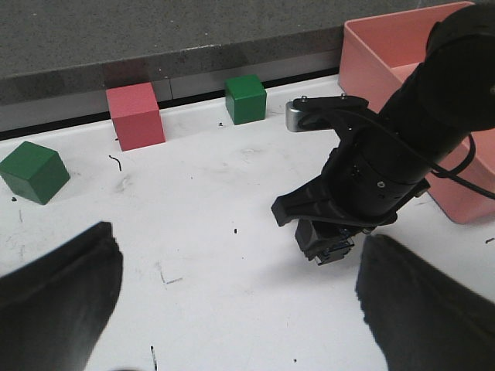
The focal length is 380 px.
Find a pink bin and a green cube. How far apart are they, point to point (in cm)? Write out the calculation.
Pink bin: at (384, 45), depth ≈ 60.7 cm
Green cube: at (33, 170), depth ≈ 42.9 cm
Gap across the image ≈ 49.7 cm
Depth gap = 60.7 - 42.9 = 17.8 cm
Distance = √(gap across the image² + depth gap²) = √(49.7² + 17.8²) = 52.8 cm
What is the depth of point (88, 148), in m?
0.52
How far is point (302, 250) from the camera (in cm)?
39.3
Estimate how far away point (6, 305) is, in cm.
6.5
